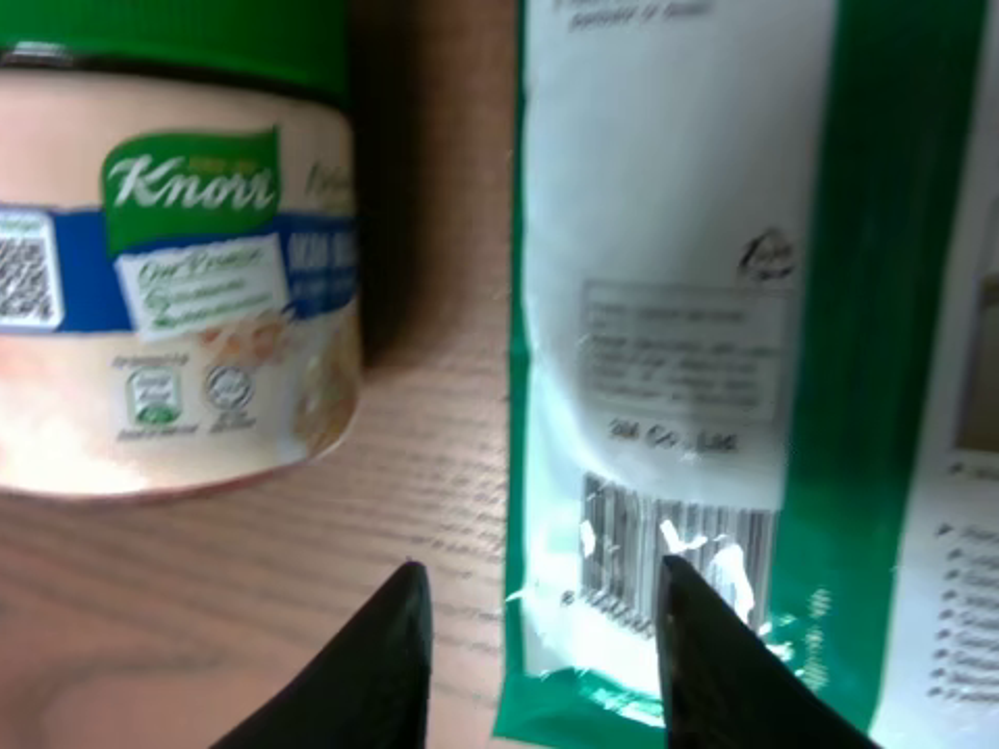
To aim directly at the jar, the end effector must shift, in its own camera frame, up.
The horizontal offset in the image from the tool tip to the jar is 5.3 centimeters left.
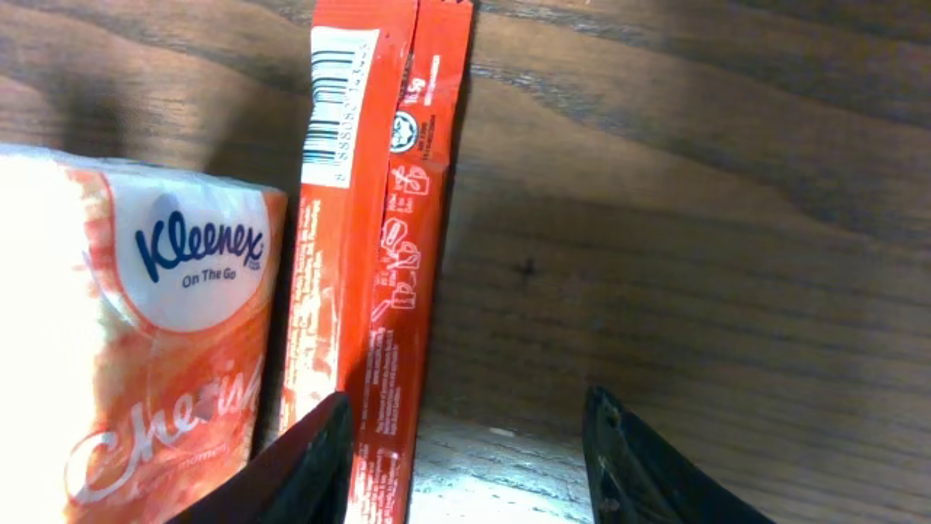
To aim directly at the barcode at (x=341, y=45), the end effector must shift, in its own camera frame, up.
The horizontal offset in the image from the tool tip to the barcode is 2.4 centimeters left.
